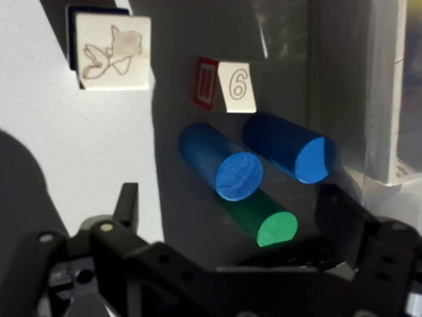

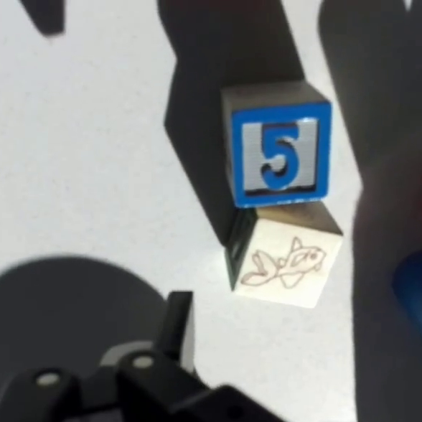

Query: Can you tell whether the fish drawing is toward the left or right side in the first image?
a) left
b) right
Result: a)
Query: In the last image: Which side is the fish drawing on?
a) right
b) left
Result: a)
